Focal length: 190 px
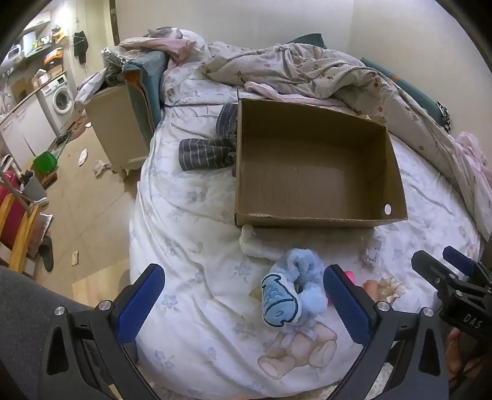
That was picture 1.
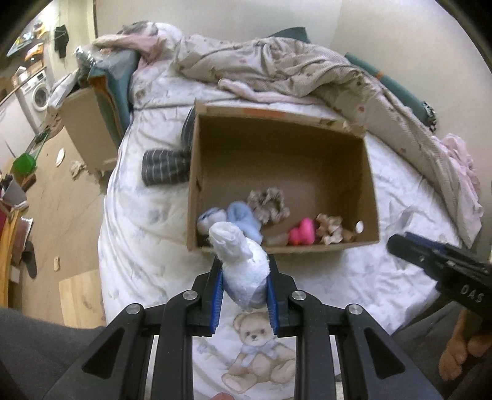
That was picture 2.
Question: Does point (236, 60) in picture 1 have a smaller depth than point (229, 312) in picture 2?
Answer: no

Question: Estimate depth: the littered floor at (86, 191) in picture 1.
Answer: about 95.3 cm

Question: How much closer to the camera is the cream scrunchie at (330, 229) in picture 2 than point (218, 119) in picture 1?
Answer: 13.6 cm

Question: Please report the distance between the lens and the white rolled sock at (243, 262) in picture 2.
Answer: about 9.9 cm

